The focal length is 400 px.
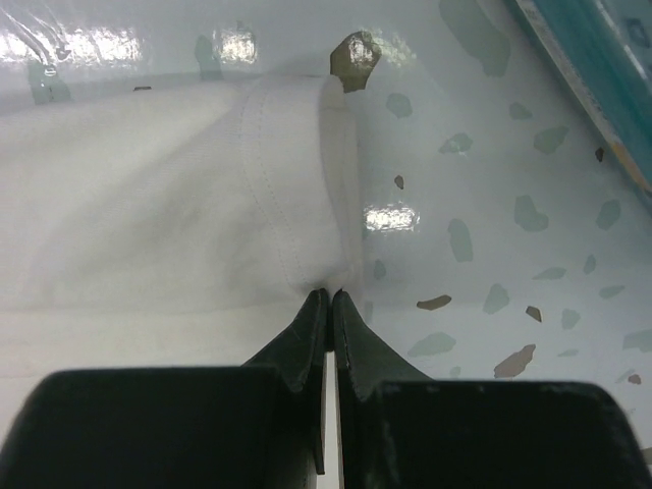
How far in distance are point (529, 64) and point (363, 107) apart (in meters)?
0.055

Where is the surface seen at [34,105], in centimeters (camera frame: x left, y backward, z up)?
(9.3, -12.2, 4.5)

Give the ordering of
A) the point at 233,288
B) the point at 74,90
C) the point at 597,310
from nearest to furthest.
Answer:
the point at 74,90 < the point at 233,288 < the point at 597,310

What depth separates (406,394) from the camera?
0.032 m

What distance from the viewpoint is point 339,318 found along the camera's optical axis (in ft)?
0.369

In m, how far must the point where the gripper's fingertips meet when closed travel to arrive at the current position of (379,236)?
0.029

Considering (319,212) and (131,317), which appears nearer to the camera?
(319,212)

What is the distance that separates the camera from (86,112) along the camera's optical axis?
121 mm

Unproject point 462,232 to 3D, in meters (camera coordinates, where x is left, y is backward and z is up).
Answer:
(-0.048, -0.151, 0.007)

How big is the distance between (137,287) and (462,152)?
0.127 metres

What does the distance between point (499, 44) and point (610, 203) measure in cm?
7.6

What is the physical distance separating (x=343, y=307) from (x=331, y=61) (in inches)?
2.98

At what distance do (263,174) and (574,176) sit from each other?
0.366 feet

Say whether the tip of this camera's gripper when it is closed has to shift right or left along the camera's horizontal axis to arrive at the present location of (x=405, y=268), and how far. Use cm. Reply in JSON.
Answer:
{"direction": "right", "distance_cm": 2.9}

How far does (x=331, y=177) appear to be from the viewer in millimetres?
126

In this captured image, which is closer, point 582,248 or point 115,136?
point 115,136

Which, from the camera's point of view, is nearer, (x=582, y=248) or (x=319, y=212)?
(x=319, y=212)

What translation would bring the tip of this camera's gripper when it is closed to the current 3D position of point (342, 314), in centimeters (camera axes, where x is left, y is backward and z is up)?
(-0.4, 3.5, 0.0)

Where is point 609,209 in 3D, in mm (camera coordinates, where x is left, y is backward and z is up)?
(-106, -152, 16)

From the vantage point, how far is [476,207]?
0.484 ft

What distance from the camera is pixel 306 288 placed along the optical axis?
0.487ft

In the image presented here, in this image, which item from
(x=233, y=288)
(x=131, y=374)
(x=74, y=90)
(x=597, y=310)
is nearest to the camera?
(x=131, y=374)

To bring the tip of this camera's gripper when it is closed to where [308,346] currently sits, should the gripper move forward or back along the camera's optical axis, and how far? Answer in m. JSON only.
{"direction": "back", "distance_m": 0.059}

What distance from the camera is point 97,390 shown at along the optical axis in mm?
32

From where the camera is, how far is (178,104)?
0.396 ft

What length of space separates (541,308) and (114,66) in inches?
7.12

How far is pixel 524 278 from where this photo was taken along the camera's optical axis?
163mm
